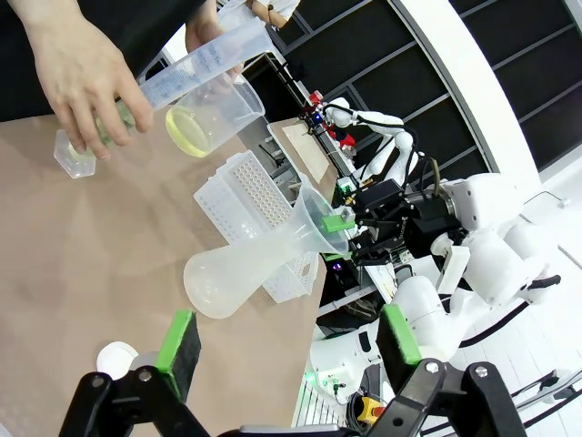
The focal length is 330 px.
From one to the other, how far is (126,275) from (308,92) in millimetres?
4267

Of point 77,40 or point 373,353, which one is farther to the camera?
point 373,353

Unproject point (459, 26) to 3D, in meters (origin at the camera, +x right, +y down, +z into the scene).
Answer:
(2.159, -2.513, 3.265)

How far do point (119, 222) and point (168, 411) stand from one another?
36.6cm

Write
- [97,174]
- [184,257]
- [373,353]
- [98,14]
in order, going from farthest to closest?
1. [373,353]
2. [184,257]
3. [97,174]
4. [98,14]

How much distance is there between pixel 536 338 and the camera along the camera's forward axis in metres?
2.228

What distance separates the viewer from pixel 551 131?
3.502 m

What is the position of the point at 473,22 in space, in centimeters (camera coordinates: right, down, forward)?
(236.5, -260.6, 320.8)

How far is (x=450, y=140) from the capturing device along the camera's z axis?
400.5 centimetres

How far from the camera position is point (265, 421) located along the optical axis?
1.389ft

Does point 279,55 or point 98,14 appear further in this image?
point 279,55

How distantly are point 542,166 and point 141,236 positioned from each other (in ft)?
16.926

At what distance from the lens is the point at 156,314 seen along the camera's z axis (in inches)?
14.55

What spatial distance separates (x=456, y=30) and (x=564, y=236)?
2832 millimetres

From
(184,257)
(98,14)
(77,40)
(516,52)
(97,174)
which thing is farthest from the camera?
(516,52)

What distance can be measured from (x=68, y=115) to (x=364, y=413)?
3.414 feet

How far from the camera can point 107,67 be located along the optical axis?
0.242 meters

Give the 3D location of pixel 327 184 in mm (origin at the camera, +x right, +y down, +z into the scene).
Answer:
(247, -262, 2134)

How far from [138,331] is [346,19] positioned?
4.432m

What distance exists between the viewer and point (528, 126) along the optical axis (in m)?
3.573

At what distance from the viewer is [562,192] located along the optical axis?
10.917 ft

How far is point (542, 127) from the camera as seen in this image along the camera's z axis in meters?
3.524
